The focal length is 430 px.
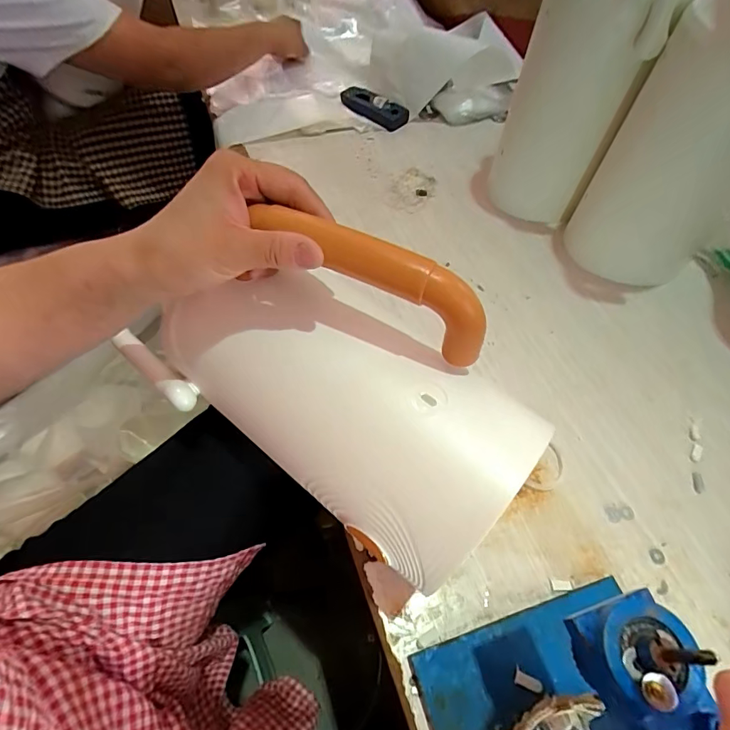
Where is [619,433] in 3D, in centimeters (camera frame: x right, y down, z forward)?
(28.7, 7.7, 48.7)

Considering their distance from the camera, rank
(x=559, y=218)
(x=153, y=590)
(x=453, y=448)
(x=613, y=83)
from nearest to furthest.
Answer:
1. (x=453, y=448)
2. (x=153, y=590)
3. (x=613, y=83)
4. (x=559, y=218)

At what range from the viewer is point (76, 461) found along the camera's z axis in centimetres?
73.0

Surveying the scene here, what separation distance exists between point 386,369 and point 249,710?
0.448 meters

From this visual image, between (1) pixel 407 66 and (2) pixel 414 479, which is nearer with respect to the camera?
(2) pixel 414 479

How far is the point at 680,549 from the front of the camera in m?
0.424

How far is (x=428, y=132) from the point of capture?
775 millimetres

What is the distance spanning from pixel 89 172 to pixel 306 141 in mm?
426

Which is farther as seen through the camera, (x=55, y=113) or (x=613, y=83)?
(x=55, y=113)

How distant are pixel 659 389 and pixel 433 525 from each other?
406 mm

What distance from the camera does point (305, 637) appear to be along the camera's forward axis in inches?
38.18

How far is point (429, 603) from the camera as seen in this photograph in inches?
15.38

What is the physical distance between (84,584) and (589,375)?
56.7 cm

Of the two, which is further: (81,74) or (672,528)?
(81,74)

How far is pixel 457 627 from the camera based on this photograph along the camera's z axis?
15.02 inches

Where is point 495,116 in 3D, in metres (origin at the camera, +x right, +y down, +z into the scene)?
(0.244, -0.465, 0.810)

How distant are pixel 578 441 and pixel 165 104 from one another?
94.6 cm

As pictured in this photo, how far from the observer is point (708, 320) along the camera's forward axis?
56.5 cm

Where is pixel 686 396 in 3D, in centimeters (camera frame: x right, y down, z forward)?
(37.9, 3.7, 51.0)

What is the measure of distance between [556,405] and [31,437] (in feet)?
2.734

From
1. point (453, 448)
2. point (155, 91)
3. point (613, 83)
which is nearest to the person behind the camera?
point (453, 448)

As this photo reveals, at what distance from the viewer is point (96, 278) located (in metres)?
0.278

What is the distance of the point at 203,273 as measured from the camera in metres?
0.268
